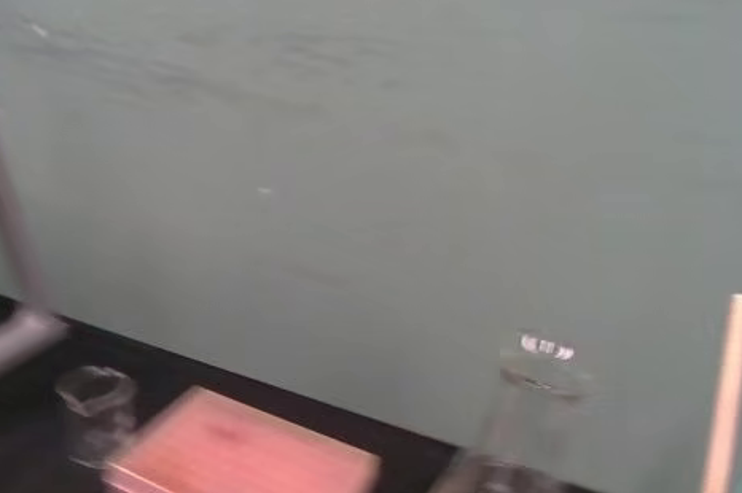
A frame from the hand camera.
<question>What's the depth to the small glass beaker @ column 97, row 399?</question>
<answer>Roughly 390 mm.</answer>
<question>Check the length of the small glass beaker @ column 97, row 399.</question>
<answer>Roughly 62 mm.</answer>
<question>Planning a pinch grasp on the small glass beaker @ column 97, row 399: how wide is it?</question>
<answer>Roughly 38 mm.</answer>
